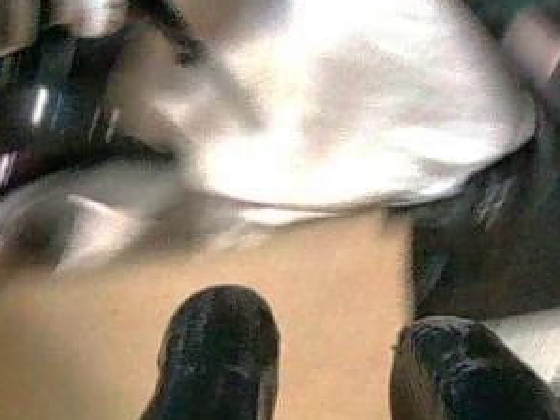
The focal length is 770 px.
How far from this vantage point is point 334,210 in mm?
401

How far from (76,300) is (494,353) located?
1.156ft

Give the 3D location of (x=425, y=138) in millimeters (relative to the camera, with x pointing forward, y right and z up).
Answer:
(395, 73, 36)

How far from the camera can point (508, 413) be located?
0.237 ft

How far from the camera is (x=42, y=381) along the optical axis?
0.421 meters

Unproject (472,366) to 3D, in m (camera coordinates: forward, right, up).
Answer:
(0.081, 0.021, -0.017)

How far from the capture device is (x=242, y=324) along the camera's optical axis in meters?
0.090

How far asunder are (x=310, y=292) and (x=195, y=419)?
339 millimetres

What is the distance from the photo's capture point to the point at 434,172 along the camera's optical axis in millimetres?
400

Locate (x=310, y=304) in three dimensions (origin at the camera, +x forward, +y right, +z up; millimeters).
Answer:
(408, 15, -51)

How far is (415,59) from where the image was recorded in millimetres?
380

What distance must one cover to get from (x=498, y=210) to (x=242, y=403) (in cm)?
35.4

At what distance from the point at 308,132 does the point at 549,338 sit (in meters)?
0.178

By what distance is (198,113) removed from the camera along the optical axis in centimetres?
38.8

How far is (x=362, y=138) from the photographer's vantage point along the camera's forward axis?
39.4cm

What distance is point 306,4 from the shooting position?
14.62 inches

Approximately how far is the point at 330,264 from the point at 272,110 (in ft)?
0.283
